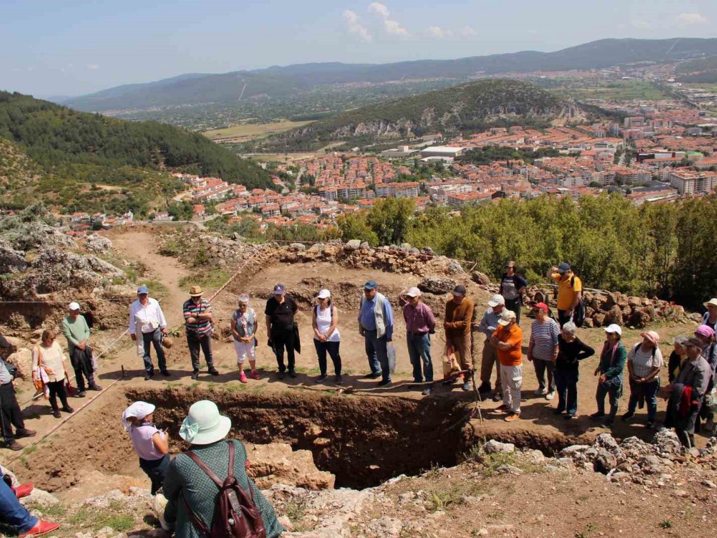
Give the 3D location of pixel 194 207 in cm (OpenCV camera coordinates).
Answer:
(-1483, -553, 4828)

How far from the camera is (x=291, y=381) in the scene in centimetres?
967

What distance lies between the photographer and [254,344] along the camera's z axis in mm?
9496

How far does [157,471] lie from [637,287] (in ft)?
53.7

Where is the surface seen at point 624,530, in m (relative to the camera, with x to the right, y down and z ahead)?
(2.48, 2.44, 5.01)

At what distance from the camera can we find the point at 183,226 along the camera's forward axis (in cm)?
2064

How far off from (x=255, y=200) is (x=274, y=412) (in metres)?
62.6

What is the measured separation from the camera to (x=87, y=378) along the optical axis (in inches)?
379

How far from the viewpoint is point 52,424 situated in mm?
8795

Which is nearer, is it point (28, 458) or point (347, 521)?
point (347, 521)

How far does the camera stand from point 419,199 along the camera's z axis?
79563mm

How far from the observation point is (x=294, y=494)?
690cm

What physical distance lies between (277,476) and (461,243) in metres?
16.0

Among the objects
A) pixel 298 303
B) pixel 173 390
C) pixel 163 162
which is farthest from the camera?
pixel 163 162

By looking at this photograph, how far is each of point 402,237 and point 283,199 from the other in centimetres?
4996

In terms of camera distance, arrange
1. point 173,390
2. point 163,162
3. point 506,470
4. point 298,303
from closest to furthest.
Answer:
point 506,470
point 173,390
point 298,303
point 163,162

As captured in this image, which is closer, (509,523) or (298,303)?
(509,523)

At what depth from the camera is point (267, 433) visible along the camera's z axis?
31.0ft

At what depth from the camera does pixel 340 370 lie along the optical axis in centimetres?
930

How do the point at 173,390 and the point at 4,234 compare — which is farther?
the point at 4,234

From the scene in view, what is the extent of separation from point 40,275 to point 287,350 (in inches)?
332

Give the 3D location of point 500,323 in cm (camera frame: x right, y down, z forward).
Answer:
(199, 76, 753)

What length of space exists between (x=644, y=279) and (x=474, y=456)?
15036mm
